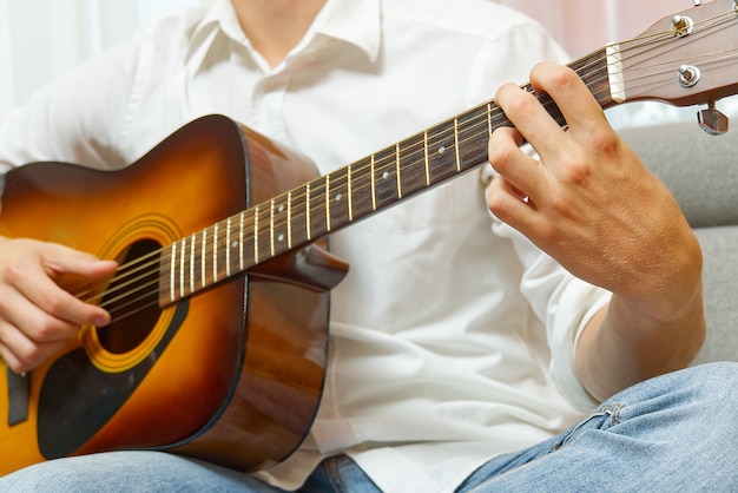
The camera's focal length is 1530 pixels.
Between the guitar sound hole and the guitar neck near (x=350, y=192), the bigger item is the guitar neck.
